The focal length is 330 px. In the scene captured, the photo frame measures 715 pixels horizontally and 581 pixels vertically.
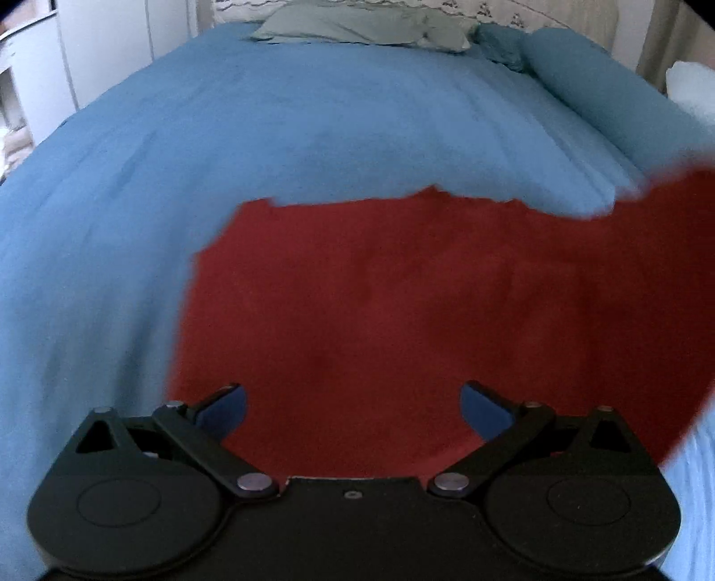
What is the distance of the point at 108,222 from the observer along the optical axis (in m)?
0.25

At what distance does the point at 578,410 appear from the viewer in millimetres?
176

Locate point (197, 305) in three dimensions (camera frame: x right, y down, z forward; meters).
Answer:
(-0.104, 0.003, 0.204)

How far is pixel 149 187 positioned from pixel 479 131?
430 millimetres

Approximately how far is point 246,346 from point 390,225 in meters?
0.14

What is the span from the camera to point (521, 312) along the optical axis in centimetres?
21.9

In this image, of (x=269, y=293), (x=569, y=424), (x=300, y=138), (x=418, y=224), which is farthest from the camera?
(x=300, y=138)

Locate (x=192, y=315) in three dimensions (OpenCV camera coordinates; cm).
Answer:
(-10.6, 0.9, 20.1)

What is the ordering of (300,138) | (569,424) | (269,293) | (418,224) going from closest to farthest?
(569,424)
(269,293)
(418,224)
(300,138)

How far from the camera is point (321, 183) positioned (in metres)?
0.29

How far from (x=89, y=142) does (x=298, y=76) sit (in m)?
0.38

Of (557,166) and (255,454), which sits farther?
(557,166)

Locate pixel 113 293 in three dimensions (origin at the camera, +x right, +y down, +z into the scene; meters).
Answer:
(-0.184, -0.006, 0.206)

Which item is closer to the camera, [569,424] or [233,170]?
[569,424]

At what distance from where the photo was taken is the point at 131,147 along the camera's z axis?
0.33 m

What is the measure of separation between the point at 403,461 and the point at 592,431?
110 mm

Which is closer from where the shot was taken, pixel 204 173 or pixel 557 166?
pixel 204 173

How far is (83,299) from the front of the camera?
200 mm

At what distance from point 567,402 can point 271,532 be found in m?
0.21

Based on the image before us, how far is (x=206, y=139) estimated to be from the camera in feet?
1.11

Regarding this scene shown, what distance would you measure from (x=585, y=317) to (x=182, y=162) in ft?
1.38

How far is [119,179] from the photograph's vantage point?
289 millimetres

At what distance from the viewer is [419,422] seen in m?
0.17
